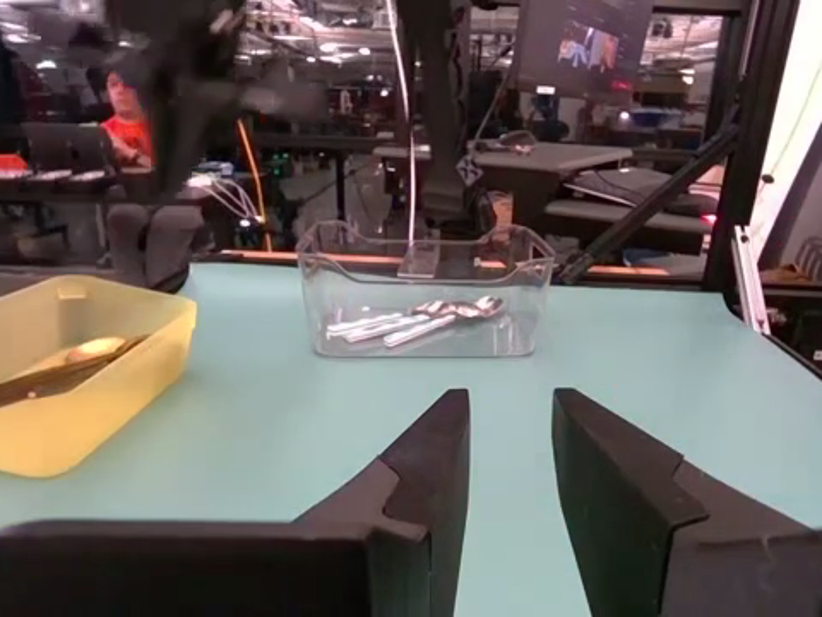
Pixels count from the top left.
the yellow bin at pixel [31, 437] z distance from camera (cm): 33.6
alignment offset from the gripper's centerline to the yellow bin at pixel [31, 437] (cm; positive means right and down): (-27.2, 13.0)
